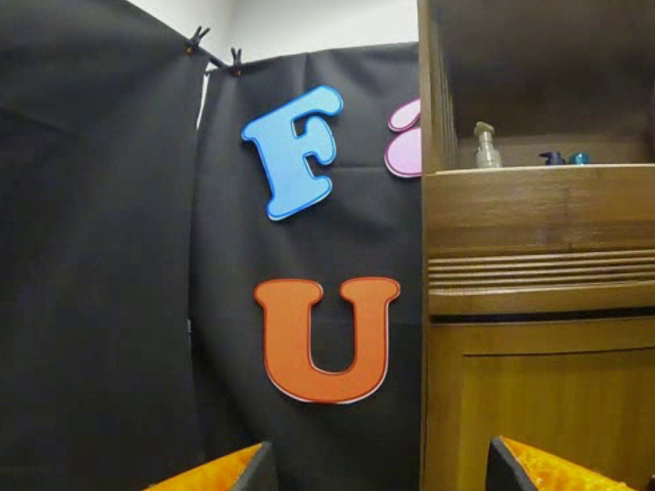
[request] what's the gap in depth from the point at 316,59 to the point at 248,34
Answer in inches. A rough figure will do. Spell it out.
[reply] thirty inches
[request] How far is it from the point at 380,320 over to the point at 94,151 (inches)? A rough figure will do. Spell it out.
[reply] twenty-nine inches
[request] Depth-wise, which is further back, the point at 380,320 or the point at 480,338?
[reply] the point at 380,320
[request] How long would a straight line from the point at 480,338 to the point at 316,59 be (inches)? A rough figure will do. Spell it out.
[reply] forty-two inches
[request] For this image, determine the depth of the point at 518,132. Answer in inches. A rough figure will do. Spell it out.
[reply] thirty inches
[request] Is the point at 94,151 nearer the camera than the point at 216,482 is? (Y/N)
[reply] N
